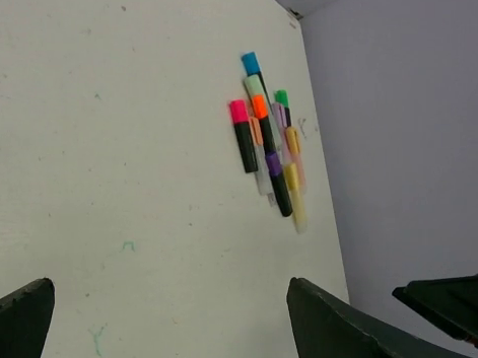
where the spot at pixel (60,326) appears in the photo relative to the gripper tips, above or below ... below
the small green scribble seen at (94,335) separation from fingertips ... 8 in
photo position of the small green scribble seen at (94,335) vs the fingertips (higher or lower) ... lower
